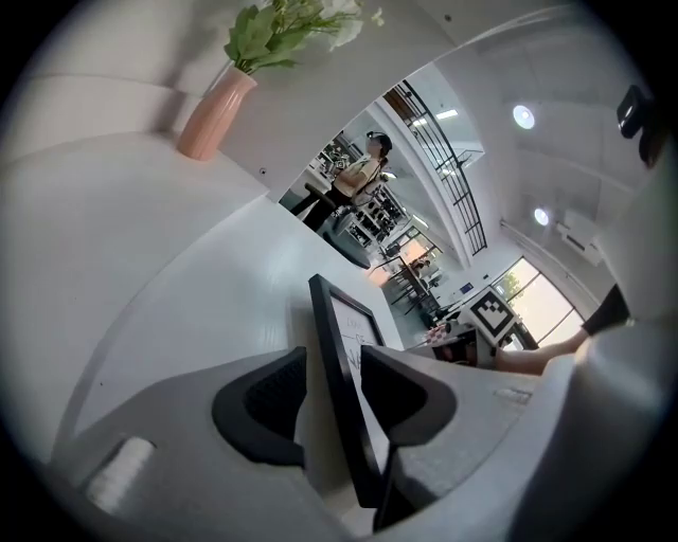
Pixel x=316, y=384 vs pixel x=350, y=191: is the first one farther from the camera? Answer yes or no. no
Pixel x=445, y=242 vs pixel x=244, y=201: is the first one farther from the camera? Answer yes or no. yes
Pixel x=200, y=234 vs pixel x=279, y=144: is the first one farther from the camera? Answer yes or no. no
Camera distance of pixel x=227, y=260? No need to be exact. 13 cm
